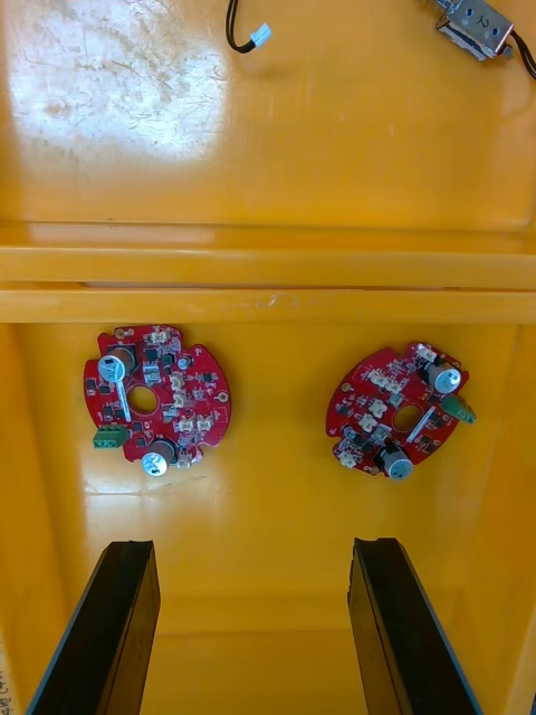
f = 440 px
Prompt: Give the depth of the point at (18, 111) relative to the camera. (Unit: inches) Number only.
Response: 8.6

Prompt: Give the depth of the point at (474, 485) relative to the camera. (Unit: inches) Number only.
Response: 12.0

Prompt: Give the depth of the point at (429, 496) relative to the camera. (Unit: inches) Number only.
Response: 12.0

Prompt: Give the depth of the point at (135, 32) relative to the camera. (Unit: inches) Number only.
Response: 8.2

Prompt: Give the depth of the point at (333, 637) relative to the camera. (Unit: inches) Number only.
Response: 13.4

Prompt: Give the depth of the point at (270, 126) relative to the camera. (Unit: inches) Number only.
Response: 8.8

